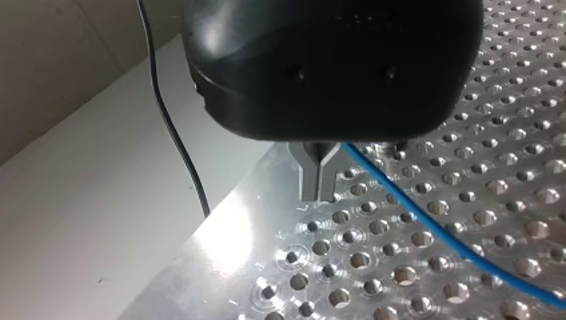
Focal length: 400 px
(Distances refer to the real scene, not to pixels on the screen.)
Q: I want to know how far point (116, 143) is from point (63, 55). Round it. Answer in a sentence.
A: The distance of point (116, 143) from point (63, 55) is about 27 in.
Q: Estimate the real-world distance between point (533, 211) and point (76, 42). Round it. Answer in a sentence.
A: Point (533, 211) and point (76, 42) are 94 in apart.
Q: What depth does the camera see point (76, 42) at? Round it. Answer in a sentence.
A: As far as I can tell, point (76, 42) is 83 in from the camera.
Q: How far away does point (533, 211) sit from the point where this was shot? Round it. Answer in a sentence.
A: The depth of point (533, 211) is 7 in.
Q: What's the depth to point (255, 187)? Round it. Answer in a sentence.
A: Point (255, 187) appears at a camera distance of 9 in.
Q: From where the camera stands, is point (63, 55) or point (501, 254) closer? Answer in a sentence.
A: When point (63, 55) and point (501, 254) are compared by distance to the camera, the closer is point (501, 254).
Q: Work out how far point (282, 148) is from the camera's viewpoint. Round it. Answer in a sentence.
A: The estimated depth of point (282, 148) from the camera is 10 in.
